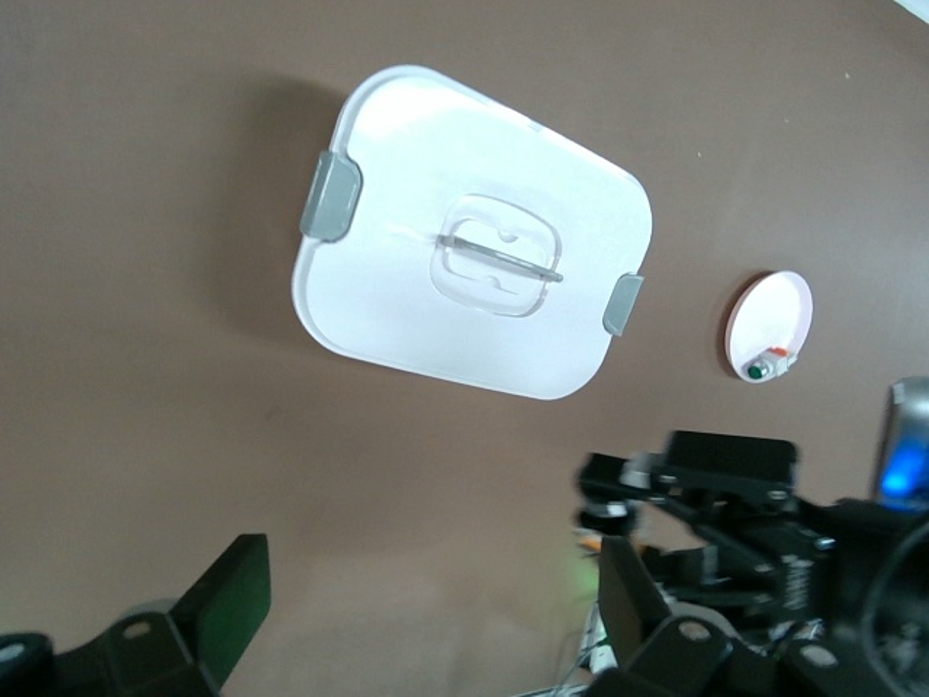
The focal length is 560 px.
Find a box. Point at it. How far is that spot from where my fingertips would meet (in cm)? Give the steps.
Where the fingertips would meet: at (433, 567), depth ≈ 16.4 cm
Box: at (472, 312), depth ≈ 51.0 cm
Forward = object depth - fingertip depth = 51.0 - 16.4 = 34.6 cm
Right of the fingertips ≈ 1.3 cm
Down from the fingertips ≈ -10.0 cm
Straight-line distance = √(forward² + right² + down²) = √(34.6² + 1.3² + (-10.0)²) = 36.0 cm
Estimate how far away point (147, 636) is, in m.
0.102
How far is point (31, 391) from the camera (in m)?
0.515
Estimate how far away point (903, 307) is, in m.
1.079
